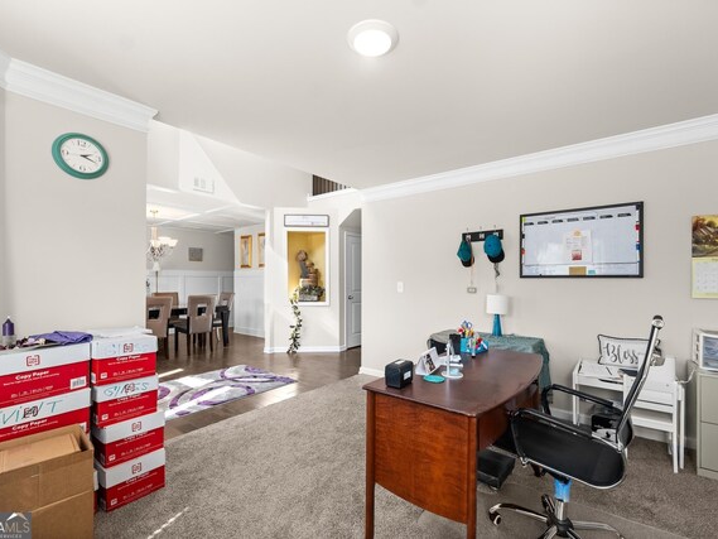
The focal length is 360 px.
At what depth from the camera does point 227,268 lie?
9615 millimetres

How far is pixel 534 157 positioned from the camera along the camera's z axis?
349 cm

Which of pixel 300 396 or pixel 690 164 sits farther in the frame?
pixel 300 396

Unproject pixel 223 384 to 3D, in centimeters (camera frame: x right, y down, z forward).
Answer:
(-158, 134, 424)

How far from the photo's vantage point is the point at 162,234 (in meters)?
8.38

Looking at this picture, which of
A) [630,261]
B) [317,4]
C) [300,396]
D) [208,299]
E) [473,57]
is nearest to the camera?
[317,4]

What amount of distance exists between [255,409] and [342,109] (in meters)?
2.79

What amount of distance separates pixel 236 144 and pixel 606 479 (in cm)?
333

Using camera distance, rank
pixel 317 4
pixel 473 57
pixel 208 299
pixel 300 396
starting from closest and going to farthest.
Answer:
pixel 317 4 < pixel 473 57 < pixel 300 396 < pixel 208 299

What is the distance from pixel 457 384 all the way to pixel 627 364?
2051 millimetres

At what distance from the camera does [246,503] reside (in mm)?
2061

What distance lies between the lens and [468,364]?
219cm

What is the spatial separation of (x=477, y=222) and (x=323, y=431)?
2.57m

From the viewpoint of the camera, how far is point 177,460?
8.28ft

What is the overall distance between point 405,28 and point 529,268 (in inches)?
101

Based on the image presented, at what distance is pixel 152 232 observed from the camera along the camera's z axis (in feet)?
22.9

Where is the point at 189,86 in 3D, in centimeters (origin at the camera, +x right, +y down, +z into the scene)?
(-105, -113, 224)

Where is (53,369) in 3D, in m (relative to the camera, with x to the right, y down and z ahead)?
(-1.54, 0.50, 1.81)

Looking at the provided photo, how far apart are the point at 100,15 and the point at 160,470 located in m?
2.43

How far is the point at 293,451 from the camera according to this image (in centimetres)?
267

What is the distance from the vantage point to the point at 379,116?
8.78 feet

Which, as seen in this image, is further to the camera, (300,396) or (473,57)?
(300,396)

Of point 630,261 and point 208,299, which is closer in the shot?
point 630,261
